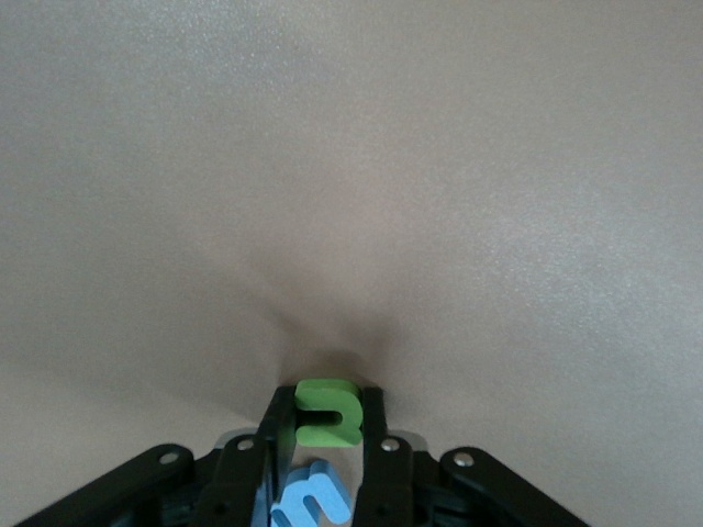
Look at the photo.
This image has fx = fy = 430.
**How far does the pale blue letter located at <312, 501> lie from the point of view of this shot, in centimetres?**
I'd say 16.4cm.

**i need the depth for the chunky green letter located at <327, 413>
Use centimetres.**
Approximately 15.6cm.

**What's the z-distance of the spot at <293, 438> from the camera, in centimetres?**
It's about 15.2cm away.

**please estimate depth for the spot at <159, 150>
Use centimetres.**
It's 13.7cm away.

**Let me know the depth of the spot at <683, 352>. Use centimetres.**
15.0cm or so.

